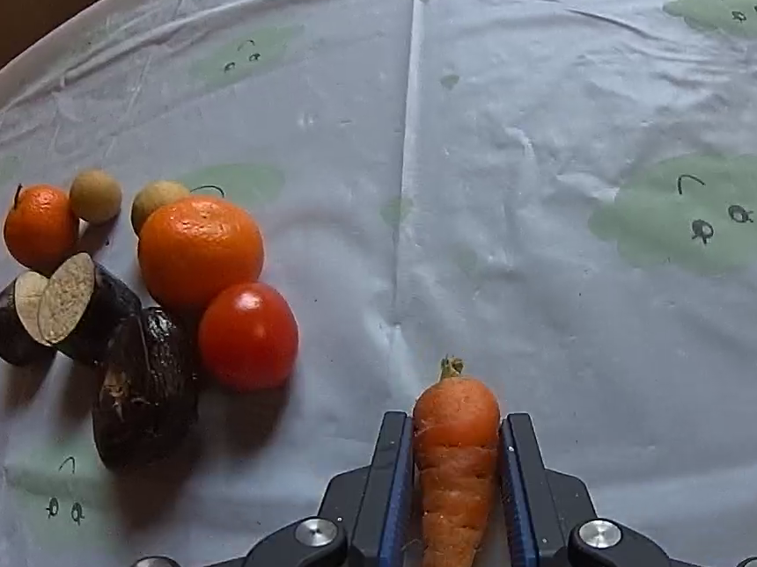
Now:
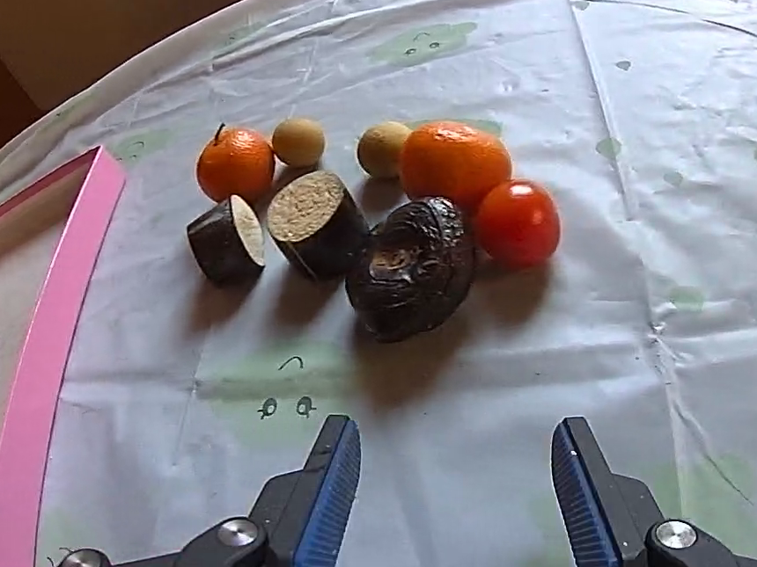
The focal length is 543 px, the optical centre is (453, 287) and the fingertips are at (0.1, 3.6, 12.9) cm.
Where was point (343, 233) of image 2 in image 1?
[105, 325]
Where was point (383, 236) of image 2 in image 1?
[115, 349]
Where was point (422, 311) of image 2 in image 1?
[137, 448]
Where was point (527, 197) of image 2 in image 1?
[251, 311]
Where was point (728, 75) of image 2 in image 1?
[583, 92]
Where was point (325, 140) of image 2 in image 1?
[121, 192]
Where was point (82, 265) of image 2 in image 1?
out of view
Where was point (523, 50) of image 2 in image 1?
[340, 63]
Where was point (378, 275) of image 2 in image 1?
[103, 402]
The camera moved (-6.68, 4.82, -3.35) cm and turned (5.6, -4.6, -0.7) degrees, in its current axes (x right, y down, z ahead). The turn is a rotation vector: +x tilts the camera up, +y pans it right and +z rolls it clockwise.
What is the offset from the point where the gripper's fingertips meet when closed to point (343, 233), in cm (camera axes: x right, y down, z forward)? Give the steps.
Same point in image 1: (105, 325)
Lens distortion: too large to triangulate
Estimated depth ≈ 19.5 cm
Right of the camera = (x − centre x) × depth / focal length = (343 − 453) × 19.5 / 543 = -4.0 cm
Down from the camera = (y − centre y) × depth / focal length = (233 − 287) × 19.5 / 543 = -1.9 cm
From the fingertips = (right, down, depth) − fingertips = (-4.0, -1.9, 19.5) − (0.1, 3.6, 12.9) = (-4.1, -5.5, 6.6) cm
Between the fingers? no
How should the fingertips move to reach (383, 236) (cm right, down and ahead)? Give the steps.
Same point in image 1: (115, 349)
Lens distortion: too large to triangulate
Estimated depth ≈ 17.4 cm
Right of the camera = (x − centre x) × depth / focal length = (383 − 453) × 17.4 / 543 = -2.2 cm
Down from the camera = (y − centre y) × depth / focal length = (236 − 287) × 17.4 / 543 = -1.6 cm
From the fingertips = (right, down, depth) − fingertips = (-2.2, -1.6, 17.4) − (0.1, 3.6, 12.9) = (-2.3, -5.2, 4.5) cm
Between the fingers? no
